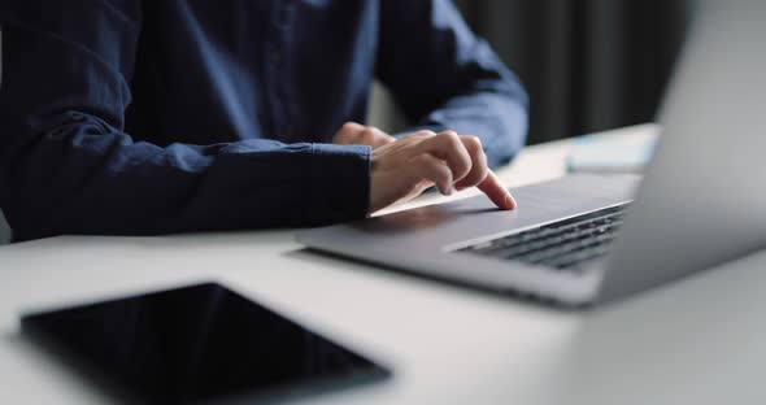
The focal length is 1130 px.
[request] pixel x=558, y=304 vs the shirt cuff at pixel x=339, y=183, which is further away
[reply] The shirt cuff at pixel x=339, y=183
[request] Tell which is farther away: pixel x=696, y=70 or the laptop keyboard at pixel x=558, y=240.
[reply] The laptop keyboard at pixel x=558, y=240
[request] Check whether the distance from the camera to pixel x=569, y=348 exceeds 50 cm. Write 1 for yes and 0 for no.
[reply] 1
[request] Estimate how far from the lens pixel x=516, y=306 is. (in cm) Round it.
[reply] Approximately 90 cm
